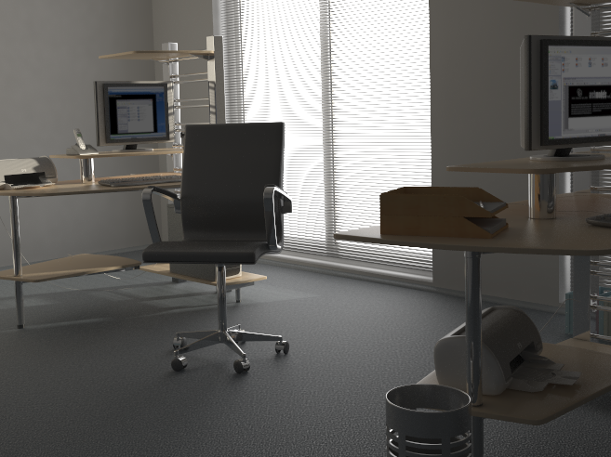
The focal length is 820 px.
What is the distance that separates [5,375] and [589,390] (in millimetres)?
2363

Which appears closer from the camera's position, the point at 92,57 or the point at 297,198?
the point at 297,198

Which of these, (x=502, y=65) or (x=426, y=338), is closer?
(x=426, y=338)

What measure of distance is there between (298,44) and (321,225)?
4.19ft

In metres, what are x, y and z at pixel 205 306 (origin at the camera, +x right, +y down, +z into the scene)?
(-0.57, 0.45, 4.71)

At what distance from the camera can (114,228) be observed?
663cm

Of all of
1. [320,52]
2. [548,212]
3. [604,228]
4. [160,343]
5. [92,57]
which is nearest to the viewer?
[604,228]

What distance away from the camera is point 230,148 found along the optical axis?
152 inches

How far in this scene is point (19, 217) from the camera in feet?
19.8

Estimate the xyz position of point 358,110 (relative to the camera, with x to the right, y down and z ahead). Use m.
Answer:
(0.34, -0.76, 5.33)

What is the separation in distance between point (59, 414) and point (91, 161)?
1.89 m

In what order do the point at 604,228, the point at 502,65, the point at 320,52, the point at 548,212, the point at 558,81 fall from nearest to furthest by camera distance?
the point at 604,228 < the point at 548,212 < the point at 558,81 < the point at 502,65 < the point at 320,52

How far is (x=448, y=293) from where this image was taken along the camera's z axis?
4.89 metres

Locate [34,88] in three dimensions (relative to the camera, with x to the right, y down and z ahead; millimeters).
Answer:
(-2031, -1050, 6030)

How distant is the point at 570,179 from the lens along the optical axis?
14.3 ft

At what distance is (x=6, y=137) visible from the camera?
5904mm

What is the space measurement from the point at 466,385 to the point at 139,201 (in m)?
4.89

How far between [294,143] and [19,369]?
292 cm

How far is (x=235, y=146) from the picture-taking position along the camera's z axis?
3848 millimetres

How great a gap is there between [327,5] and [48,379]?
3.25m

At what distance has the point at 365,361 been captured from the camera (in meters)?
3.63

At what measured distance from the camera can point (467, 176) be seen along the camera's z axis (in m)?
4.73

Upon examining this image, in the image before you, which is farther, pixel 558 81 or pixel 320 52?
pixel 320 52
